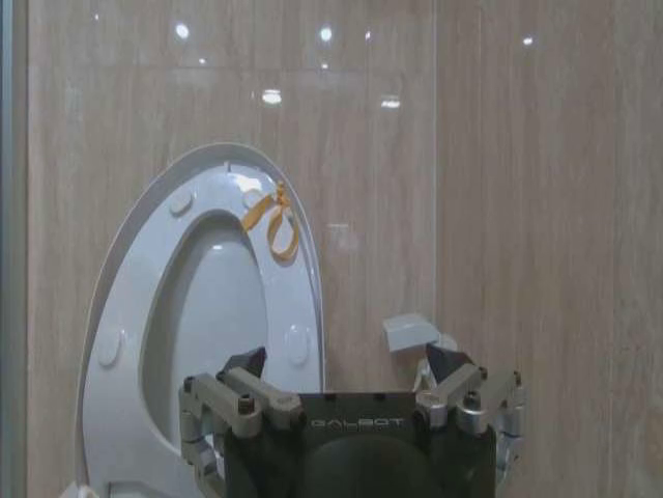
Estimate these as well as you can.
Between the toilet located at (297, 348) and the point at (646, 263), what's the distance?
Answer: 41.7 cm
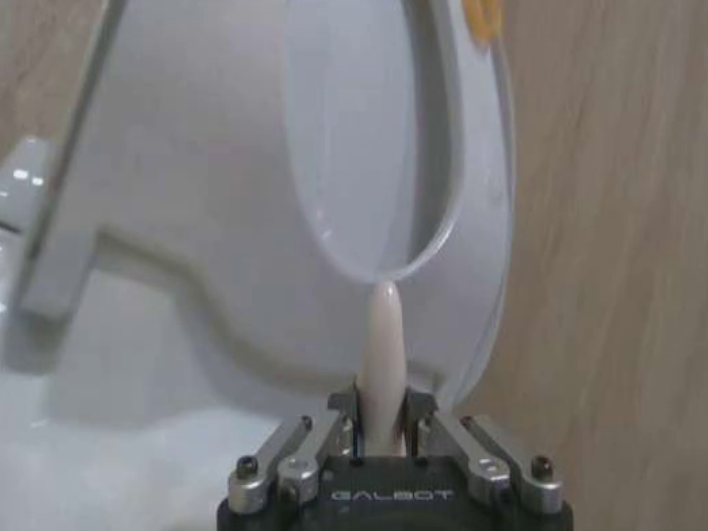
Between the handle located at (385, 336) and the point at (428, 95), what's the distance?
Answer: 33.6 cm
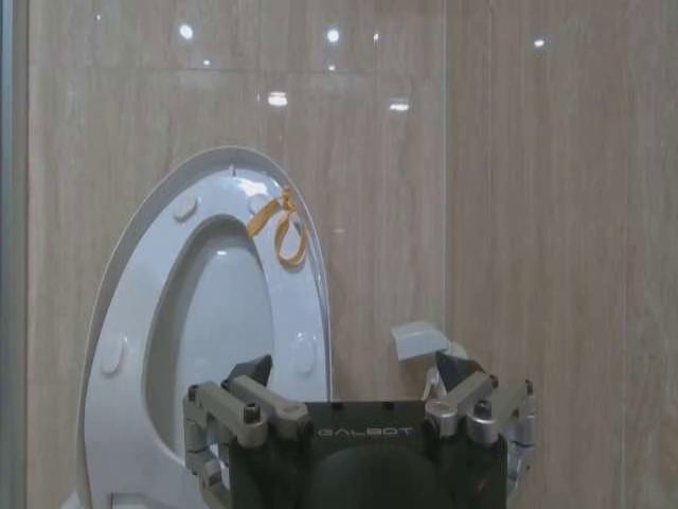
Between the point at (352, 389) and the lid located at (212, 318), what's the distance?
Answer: 37.6 cm
